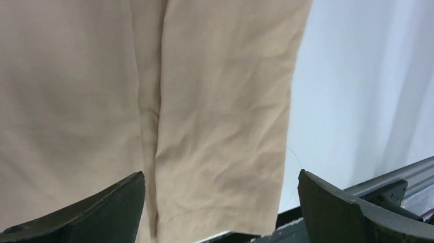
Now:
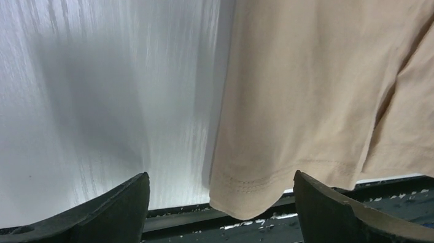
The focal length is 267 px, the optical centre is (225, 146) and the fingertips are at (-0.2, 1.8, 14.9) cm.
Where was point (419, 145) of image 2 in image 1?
[218, 207]
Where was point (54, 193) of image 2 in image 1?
out of view
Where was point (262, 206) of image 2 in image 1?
out of view
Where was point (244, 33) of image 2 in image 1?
out of view
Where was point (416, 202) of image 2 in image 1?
out of view
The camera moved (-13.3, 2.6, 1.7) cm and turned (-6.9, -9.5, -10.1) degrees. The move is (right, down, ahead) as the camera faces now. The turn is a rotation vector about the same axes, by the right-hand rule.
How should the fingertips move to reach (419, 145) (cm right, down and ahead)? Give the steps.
Same point in image 1: (218, 207)
Lens distortion: small
With the camera's turn undone = (218, 207) rotated by (6.9, 9.5, 10.1) degrees = (254, 176)
Parallax in x = 254 − 419 = -165 px
Pixels from centre = 254 − 225 = 29 px
Depth = (focal length × move right − pixels from centre × move ahead) ÷ parallax = (267 × (-13.3) − 29 × 1.7) ÷ (-165) = (-3551.1 − 49.3) ÷ (-165) = -3600.4 ÷ (-165) = 21.8 cm
Right of the camera ≈ 16.1 cm
Down from the camera ≈ -0.1 cm
Offset = (right, down, depth) − fingertips = (16.1, -0.1, 21.8) − (-0.2, 1.8, 14.9) = (16.3, -1.9, 6.9) cm
Is that point where the fingertips would close? no
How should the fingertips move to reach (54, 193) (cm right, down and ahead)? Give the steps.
Same point in image 1: out of view, so can't triangulate
Depth by eye ≈ 14.3 cm
Right of the camera = (x − centre x) × depth ÷ focal length = (54 − 225) × 14.3 ÷ 267 = -9.2 cm
Down from the camera = (y − centre y) × depth ÷ focal length = (193 − 146) × 14.3 ÷ 267 = 2.5 cm
Offset = (right, down, depth) − fingertips = (-9.2, 2.5, 14.3) − (-0.2, 1.8, 14.9) = (-9.0, 0.7, -0.6) cm
Is that point where the fingertips would close? no
